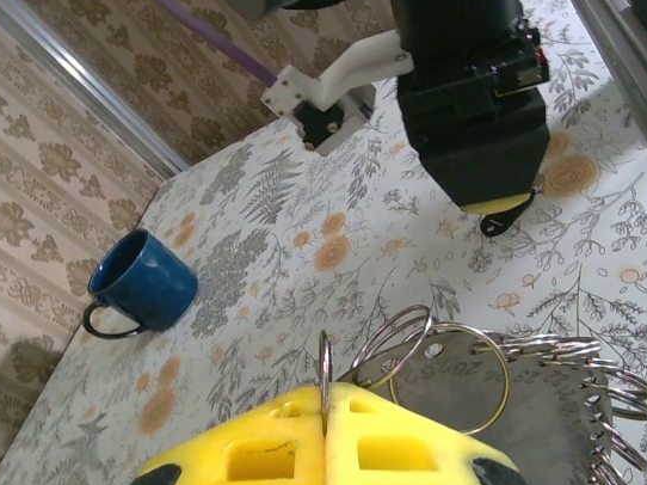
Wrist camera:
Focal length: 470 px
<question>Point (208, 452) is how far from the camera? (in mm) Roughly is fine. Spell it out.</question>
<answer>Sixty-seven millimetres</answer>
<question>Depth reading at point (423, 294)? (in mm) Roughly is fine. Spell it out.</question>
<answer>Three hundred thirty-seven millimetres</answer>
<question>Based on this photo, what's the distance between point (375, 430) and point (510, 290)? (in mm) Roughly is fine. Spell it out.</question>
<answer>Two hundred fifty-one millimetres</answer>
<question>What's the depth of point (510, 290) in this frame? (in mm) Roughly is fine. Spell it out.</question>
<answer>Two hundred ninety-seven millimetres</answer>
